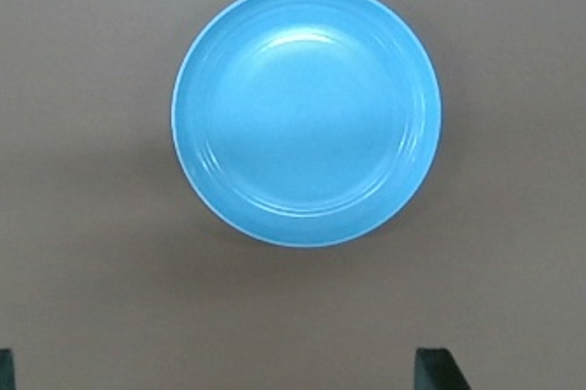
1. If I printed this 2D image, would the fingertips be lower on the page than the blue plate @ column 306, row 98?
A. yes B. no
A
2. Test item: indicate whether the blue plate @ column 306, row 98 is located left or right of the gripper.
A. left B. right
B
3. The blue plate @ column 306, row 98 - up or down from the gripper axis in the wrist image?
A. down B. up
B
